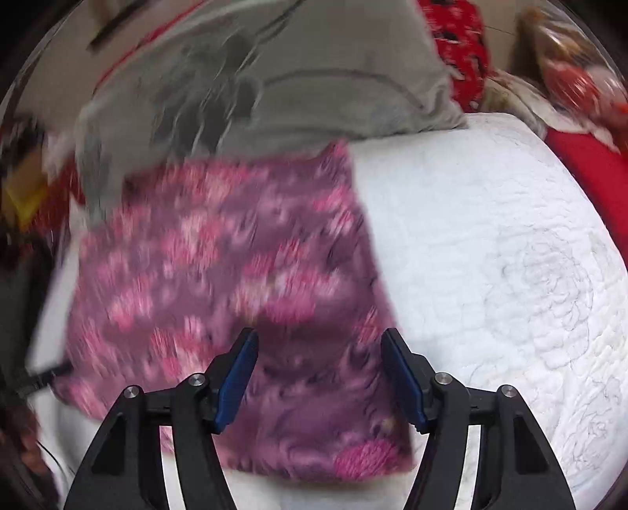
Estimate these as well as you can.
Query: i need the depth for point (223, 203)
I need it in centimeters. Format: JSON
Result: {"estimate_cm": 20.5}
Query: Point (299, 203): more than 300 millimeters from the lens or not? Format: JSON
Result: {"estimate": false}
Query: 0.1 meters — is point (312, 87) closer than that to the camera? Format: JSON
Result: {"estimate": false}
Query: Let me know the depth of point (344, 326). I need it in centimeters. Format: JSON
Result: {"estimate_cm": 13.1}
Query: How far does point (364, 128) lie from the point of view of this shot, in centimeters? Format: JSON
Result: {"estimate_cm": 22.5}
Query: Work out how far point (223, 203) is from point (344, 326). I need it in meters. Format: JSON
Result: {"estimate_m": 0.156}
